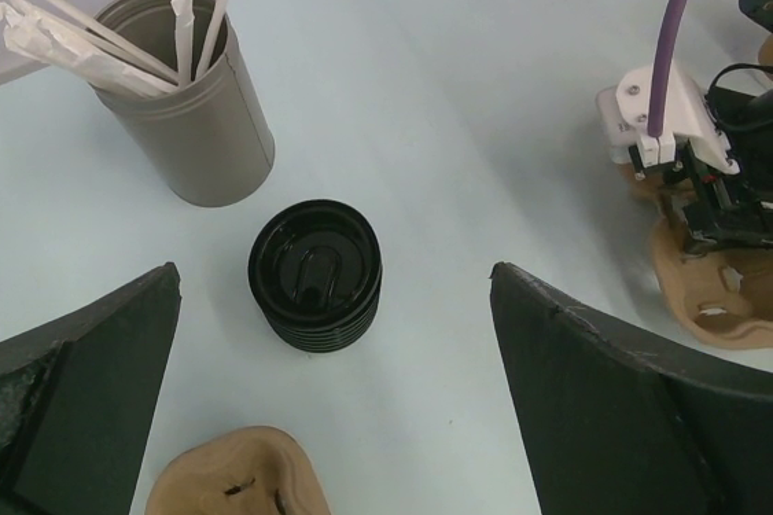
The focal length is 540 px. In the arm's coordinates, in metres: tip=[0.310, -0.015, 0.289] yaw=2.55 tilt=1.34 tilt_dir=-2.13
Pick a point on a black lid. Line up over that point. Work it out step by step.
Black lid: pixel (316, 260)
Spot straight below the gripper: (377, 404)
Gap right in the picture: about -0.036 m
Gap up in the picture: about 0.086 m
Picture right, in the arm's axes = (cos(yaw), sin(yaw)) = (cos(2.55), sin(2.55)) = (-0.830, 0.558)
Picture up, in the arm's axes = (-sin(yaw), cos(yaw)) = (-0.558, -0.830)
Move = gap right * picture right + gap up * picture up = -0.036 * (-0.830, 0.558) + 0.086 * (-0.558, -0.830) = (-0.018, -0.091) m
Goal = tip + move = (0.310, -0.015) + (-0.018, -0.091) = (0.292, -0.106) m
Length of the move = sqrt((-0.018)^2 + (-0.091)^2) = 0.093 m
Lined up to begin with (within 0.02 m)? 0.093 >= 0.02, so no
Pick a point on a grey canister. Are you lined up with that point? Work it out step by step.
Grey canister: pixel (203, 135)
Spot straight below the gripper: (377, 404)
Gap right in the picture: about -0.115 m
Gap up in the picture: about 0.175 m
Picture right, in the arm's axes = (cos(yaw), sin(yaw)) = (cos(2.55), sin(2.55)) = (-0.830, 0.558)
Picture up, in the arm's axes = (-sin(yaw), cos(yaw)) = (-0.558, -0.830)
Move = gap right * picture right + gap up * picture up = -0.115 * (-0.830, 0.558) + 0.175 * (-0.558, -0.830) = (-0.002, -0.209) m
Goal = tip + move = (0.310, -0.015) + (-0.002, -0.209) = (0.308, -0.224) m
Length of the move = sqrt((-0.002)^2 + (-0.209)^2) = 0.209 m
Lined up (within 0.02 m)? 0.209 >= 0.02, so no
